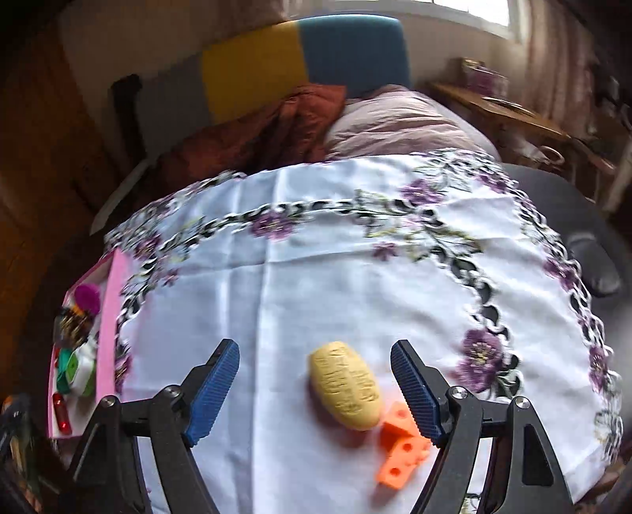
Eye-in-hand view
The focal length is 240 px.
nearest to cam (the orange holed block @ [402, 451]|the spot at pixel [508, 227]): The orange holed block @ [402, 451].
the pink box @ [108, 328] depth value: 9 inches.
the white cloth @ [316, 257] range from camera: 11 inches.
the pink box @ [108, 328] → the white cloth @ [316, 257] length: 12 inches.
the spot at pixel [508, 227] to the orange holed block @ [402, 451] straight line: 12 inches.
camera depth of the spot at pixel [200, 95]: 26 inches.
the spot at pixel [484, 379] or the spot at pixel [272, 212] in front: The spot at pixel [484, 379].
